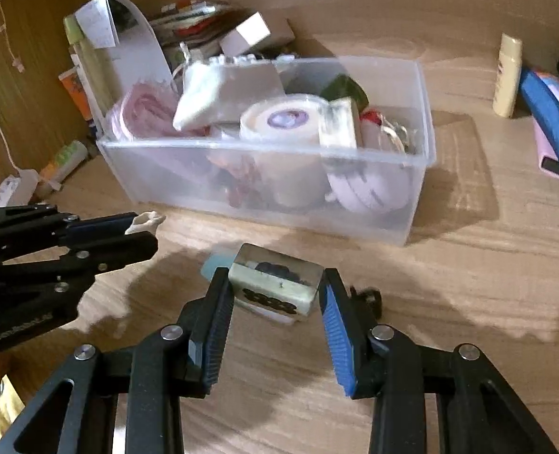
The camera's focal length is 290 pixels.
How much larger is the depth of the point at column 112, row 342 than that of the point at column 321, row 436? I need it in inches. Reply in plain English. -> 2.1 in farther.
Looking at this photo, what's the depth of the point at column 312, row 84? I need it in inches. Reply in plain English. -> Somewhere near 10.8 in.
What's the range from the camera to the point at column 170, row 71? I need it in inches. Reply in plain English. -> Depth: 12.1 in.
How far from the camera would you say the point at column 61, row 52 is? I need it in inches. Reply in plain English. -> Looks like 12.7 in.
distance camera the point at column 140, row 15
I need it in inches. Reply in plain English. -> It's 9.5 in away.
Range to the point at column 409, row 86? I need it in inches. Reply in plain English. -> Around 9.2 in.
